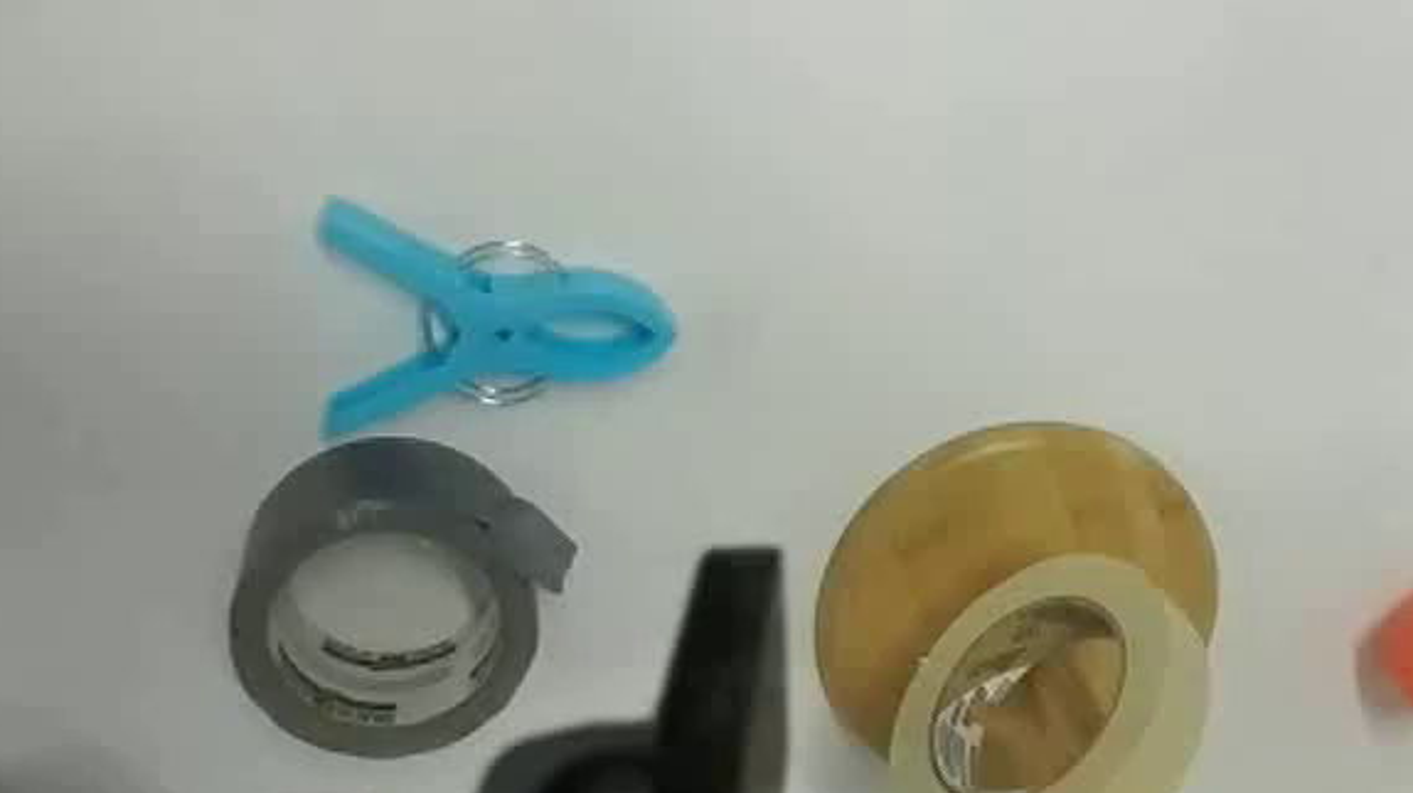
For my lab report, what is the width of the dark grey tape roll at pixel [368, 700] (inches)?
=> 4.1
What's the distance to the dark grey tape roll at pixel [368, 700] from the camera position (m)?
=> 0.651
